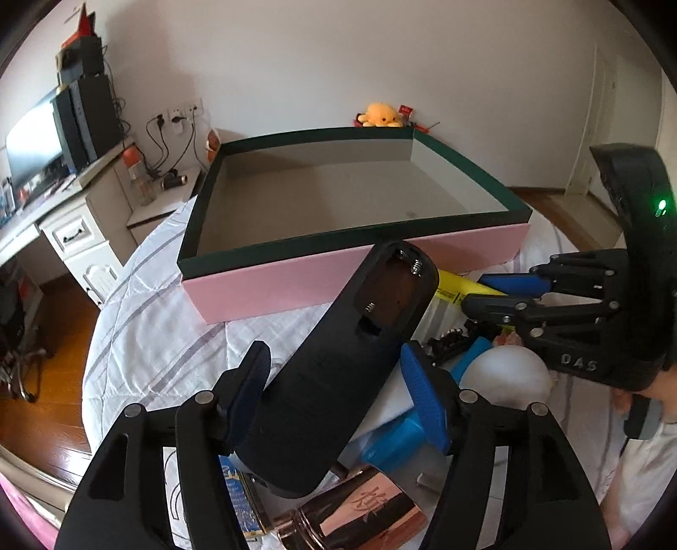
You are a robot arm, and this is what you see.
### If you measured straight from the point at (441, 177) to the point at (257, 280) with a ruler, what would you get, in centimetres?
27.2 centimetres

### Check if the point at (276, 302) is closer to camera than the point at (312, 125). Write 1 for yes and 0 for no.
1

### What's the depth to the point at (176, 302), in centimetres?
18.4 centimetres

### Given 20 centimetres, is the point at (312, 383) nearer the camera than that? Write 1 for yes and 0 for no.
1

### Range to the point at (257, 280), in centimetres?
15.6 centimetres

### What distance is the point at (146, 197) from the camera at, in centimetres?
85.3 centimetres

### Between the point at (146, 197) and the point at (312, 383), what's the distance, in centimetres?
114.3 centimetres

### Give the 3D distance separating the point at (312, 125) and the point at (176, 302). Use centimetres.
122.4 centimetres

